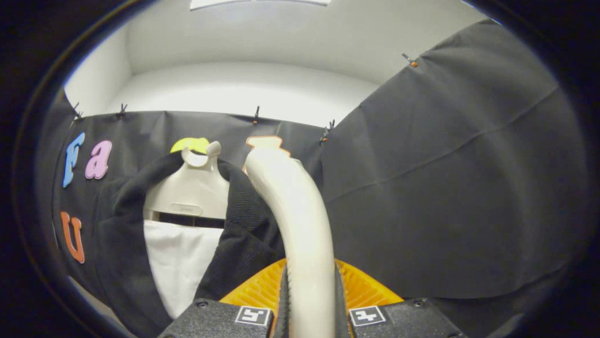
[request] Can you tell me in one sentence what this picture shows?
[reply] It shows my gripper with a curved white object between its fingers, in front of a dark garment with white fabric inside it and a black cloth backdrop.
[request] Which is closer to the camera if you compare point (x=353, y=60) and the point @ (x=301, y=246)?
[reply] The point @ (x=301, y=246)
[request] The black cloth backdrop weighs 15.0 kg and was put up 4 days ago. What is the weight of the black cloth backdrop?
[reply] The black cloth backdrop weighs 15.0 kg.
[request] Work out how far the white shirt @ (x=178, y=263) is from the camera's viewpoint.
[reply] 0.159 m
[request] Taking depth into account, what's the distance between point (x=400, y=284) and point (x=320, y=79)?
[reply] 1.518 m
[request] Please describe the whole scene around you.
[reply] I see a black cloth backdrop held up by clips, with colourful letters on its left side and pale surfaces above it. A dark garment with a white plastic piece and white fabric at its opening hangs in front of the cloth. A curved white object rises from between my orange gripper fingers.
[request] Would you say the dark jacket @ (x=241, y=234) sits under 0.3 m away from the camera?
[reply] Yes
